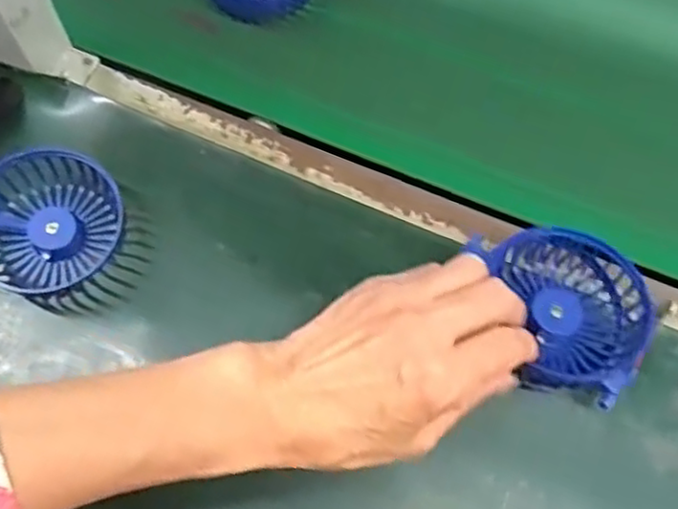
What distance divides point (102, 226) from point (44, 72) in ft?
0.391

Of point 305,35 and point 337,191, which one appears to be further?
point 305,35

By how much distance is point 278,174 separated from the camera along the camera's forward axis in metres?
0.432

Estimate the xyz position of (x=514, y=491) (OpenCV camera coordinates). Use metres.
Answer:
(0.102, 0.137, 0.383)

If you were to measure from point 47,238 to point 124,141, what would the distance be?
8.8cm

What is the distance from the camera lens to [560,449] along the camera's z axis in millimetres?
383

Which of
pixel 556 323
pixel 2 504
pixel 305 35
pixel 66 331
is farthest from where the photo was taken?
pixel 305 35

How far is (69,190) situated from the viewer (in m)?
0.417

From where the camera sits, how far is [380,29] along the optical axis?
79.6 cm

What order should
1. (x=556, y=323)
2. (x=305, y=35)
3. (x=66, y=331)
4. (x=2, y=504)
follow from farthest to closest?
(x=305, y=35) > (x=66, y=331) > (x=556, y=323) > (x=2, y=504)

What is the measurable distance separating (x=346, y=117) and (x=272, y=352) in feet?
1.908

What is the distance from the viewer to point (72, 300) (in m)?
0.406

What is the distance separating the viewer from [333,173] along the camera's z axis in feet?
1.442

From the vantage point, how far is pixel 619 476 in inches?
14.68

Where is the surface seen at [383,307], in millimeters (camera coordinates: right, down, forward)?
(20, 23, 292)

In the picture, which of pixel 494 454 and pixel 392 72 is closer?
pixel 494 454

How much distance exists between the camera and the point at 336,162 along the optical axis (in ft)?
1.463

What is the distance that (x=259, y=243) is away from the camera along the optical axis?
16.51 inches

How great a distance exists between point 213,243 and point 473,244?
162mm

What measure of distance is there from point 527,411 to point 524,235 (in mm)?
107

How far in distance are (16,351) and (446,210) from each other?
27.7 centimetres

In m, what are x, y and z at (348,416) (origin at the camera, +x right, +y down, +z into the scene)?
(0.004, 0.069, 0.280)

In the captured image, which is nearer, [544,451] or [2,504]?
[2,504]
